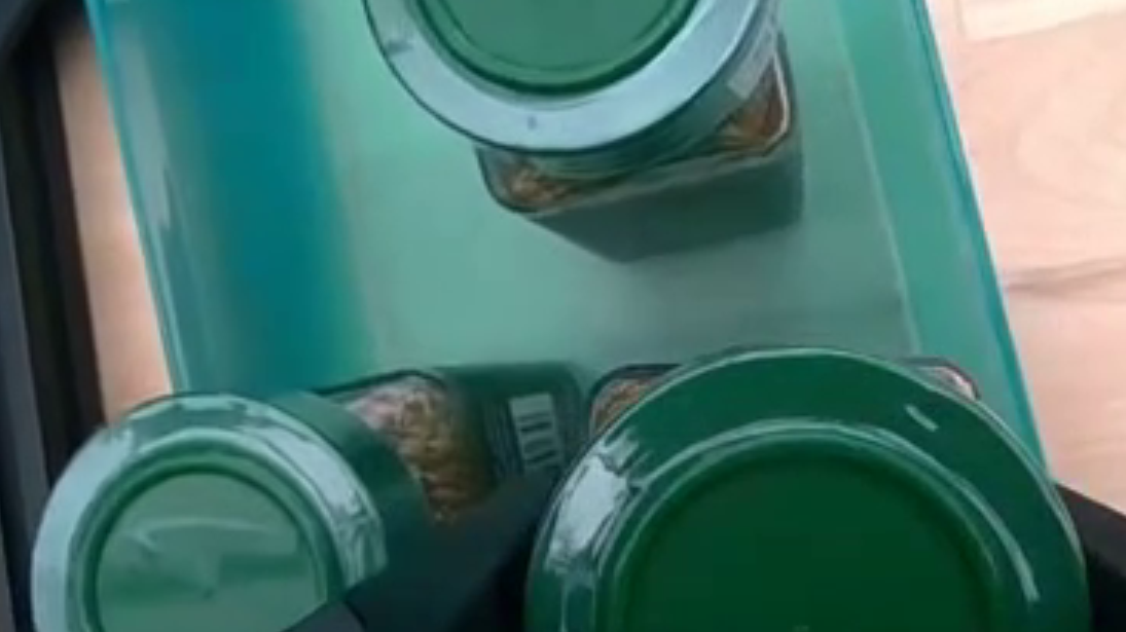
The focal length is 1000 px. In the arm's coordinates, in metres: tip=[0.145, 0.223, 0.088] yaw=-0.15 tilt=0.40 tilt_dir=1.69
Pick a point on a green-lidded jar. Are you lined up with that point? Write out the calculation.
Green-lidded jar: at (809, 587)
Where the gripper would land: (763, 525)
Offset right in the picture ≈ 0.004 m
Offset up in the picture ≈ 0.000 m
Picture right, in the arm's axes = (cos(yaw), sin(yaw)) = (cos(-0.15), sin(-0.15)) = (0.989, -0.149)
Picture up, in the arm's axes = (-sin(yaw), cos(yaw)) = (0.149, 0.989)
Move = offset right * picture right + offset up * picture up = 0.004 * (0.989, -0.149) + 0.000 * (0.149, 0.989) = (0.004, -0.001) m
Target = tip + move = (0.145, 0.223) + (0.004, -0.001) = (0.149, 0.222) m
Length of the move = sqrt(0.004^2 + (-0.001)^2) = 0.004 m
Lined up (within 0.02 m)? 0.004 < 0.02, so yes
